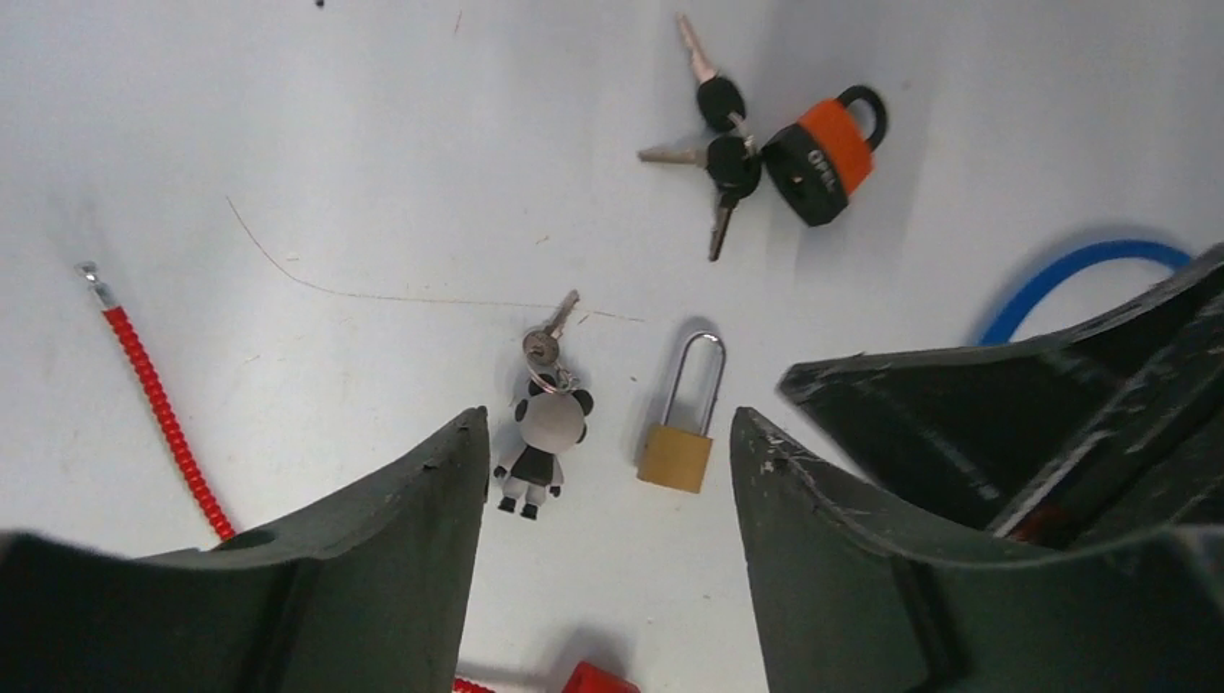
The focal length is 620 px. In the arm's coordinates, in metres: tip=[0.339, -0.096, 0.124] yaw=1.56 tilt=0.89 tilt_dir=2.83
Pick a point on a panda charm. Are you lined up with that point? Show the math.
Panda charm: pixel (550, 415)
Going straight down, the gripper lands at: (516, 383)
Gap right in the picture ≈ 0.011 m
Gap up in the picture ≈ -0.011 m
Picture right, in the arm's axes = (cos(yaw), sin(yaw)) = (cos(1.56), sin(1.56)) = (0.011, 1.000)
Picture up, in the arm's axes = (-sin(yaw), cos(yaw)) = (-1.000, 0.011)
Move = gap right · picture right + gap up · picture up = 0.011 · (0.011, 1.000) + (-0.011) · (-1.000, 0.011) = (0.011, 0.011) m
New position = tip + move = (0.339, -0.096) + (0.011, 0.011) = (0.350, -0.085) m
Distance to move = √(0.011² + 0.011²) = 0.016 m
Lined up (within 0.02 m)? 0.016 < 0.02, so yes
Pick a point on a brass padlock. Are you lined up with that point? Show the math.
Brass padlock: pixel (677, 448)
Going straight down, the gripper lands at: (516, 383)
Gap right in the picture ≈ 0.069 m
Gap up in the picture ≈ -0.029 m
Picture right, in the arm's axes = (cos(yaw), sin(yaw)) = (cos(1.56), sin(1.56)) = (0.011, 1.000)
Picture up, in the arm's axes = (-sin(yaw), cos(yaw)) = (-1.000, 0.011)
Move = gap right · picture right + gap up · picture up = 0.069 · (0.011, 1.000) + (-0.029) · (-1.000, 0.011) = (0.030, 0.069) m
New position = tip + move = (0.339, -0.096) + (0.030, 0.069) = (0.369, -0.027) m
Distance to move = √(0.030² + 0.069²) = 0.075 m
Lined up (within 0.02 m)? 0.075 ≥ 0.02, so no
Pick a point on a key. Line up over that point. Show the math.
Key: pixel (720, 100)
Going straight down, the gripper lands at: (516, 383)
Gap right in the picture ≈ 0.091 m
Gap up in the picture ≈ 0.124 m
Picture right, in the arm's axes = (cos(yaw), sin(yaw)) = (cos(1.56), sin(1.56)) = (0.011, 1.000)
Picture up, in the arm's axes = (-sin(yaw), cos(yaw)) = (-1.000, 0.011)
Move = gap right · picture right + gap up · picture up = 0.091 · (0.011, 1.000) + 0.124 · (-1.000, 0.011) = (-0.123, 0.092) m
New position = tip + move = (0.339, -0.096) + (-0.123, 0.092) = (0.216, -0.004) m
Distance to move = √((-0.123)² + 0.092²) = 0.154 m
Lined up already (within 0.02 m)? 0.154 ≥ 0.02, so no
